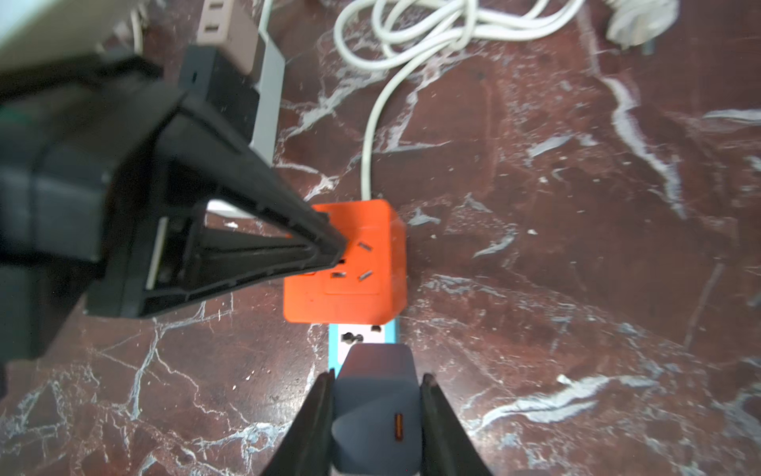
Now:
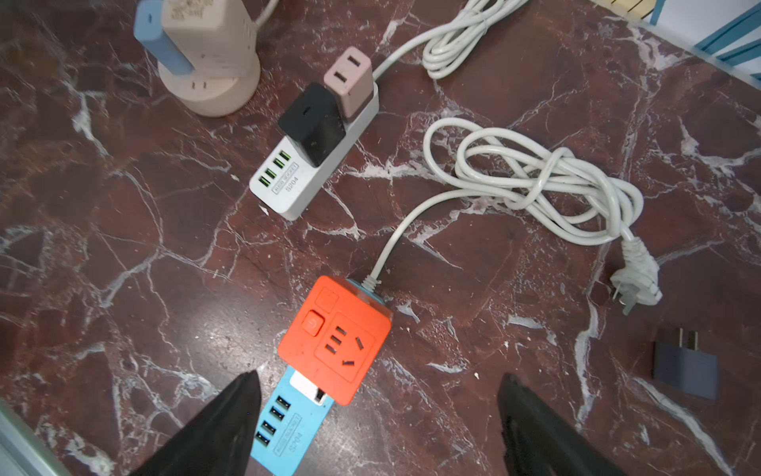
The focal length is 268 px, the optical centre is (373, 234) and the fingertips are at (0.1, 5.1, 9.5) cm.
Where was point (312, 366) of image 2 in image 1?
[329, 306]
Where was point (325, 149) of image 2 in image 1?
[245, 115]
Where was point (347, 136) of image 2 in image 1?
[264, 97]
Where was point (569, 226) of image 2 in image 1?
[534, 21]
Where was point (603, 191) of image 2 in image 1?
out of view
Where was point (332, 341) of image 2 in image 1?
[335, 266]
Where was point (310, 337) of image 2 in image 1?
[310, 279]
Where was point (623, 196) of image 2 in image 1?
out of view
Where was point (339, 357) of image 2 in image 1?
[351, 277]
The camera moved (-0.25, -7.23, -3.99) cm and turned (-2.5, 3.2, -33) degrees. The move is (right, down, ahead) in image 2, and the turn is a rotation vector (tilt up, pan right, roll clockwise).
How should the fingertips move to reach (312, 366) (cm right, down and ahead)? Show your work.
Same point in image 1: (329, 306)
Lens distortion: small
With the camera's turn undone = (329, 306) rotated by (2.5, -3.2, 33) degrees = (285, 255)
Shift in y = 255 - 366 = -111 px
Pixels from centre = 255 - 234 = 21 px
Depth = (focal length * move down - pixels from centre * move ahead) / shift = (268 * (-7.23) - 21 * (-3.99)) / (-111) = (-1937.64 - (-83.79)) / (-111) = -1853.85 / (-111) = 16.7 cm
Right of the camera ~ -3.9 cm
Down from the camera ~ 7.7 cm
From the fingertips = (right, down, depth) - fingertips = (-3.9, 7.7, 16.7) - (0.1, 5.1, 9.5) = (-4.0, 2.6, 7.2) cm
If I closed now, would that point be between the fingertips? no
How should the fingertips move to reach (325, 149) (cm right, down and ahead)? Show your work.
Same point in image 1: (245, 115)
Lens distortion: small
With the camera's turn undone = (245, 115) rotated by (2.5, -3.2, 33) degrees = (317, 41)
Shift in y = 41 - 149 = -108 px
Pixels from centre = 41 - 234 = -193 px
Depth = (focal length * move down - pixels from centre * move ahead) / shift = (268 * (-7.23) - (-193) * (-3.99)) / (-108) = (-1937.64 - 770.07) / (-108) = -2707.71 / (-108) = 25.1 cm
Right of the camera ~ -4.5 cm
Down from the camera ~ -7.4 cm
From the fingertips = (right, down, depth) - fingertips = (-4.5, -7.4, 25.1) - (0.1, 5.1, 9.5) = (-4.6, -12.5, 15.6) cm
If I closed now, would that point be between the fingertips? no
